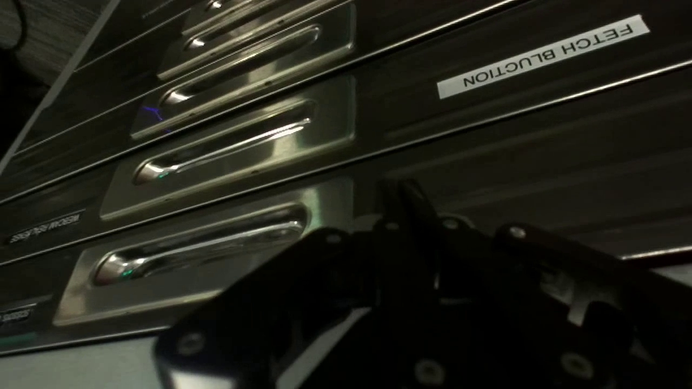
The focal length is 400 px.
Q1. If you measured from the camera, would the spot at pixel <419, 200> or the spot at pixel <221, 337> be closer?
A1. spot at pixel <221, 337>

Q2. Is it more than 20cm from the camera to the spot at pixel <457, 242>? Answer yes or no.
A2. No.

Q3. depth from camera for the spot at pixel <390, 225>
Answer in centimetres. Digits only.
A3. 12.8

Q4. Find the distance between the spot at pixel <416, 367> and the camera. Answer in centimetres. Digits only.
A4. 6.9

